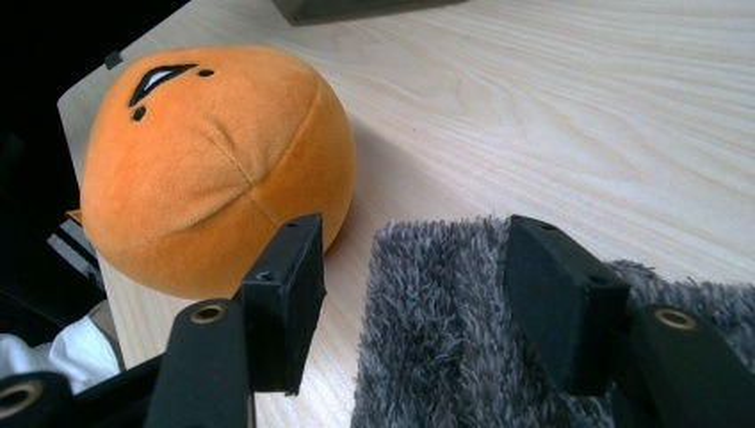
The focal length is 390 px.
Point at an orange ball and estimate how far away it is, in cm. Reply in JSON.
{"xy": [221, 156], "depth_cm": 12.9}
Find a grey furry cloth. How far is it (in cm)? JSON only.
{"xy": [467, 370], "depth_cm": 9.3}
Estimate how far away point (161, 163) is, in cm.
12.7
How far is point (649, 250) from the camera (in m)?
0.147
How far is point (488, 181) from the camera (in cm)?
19.1
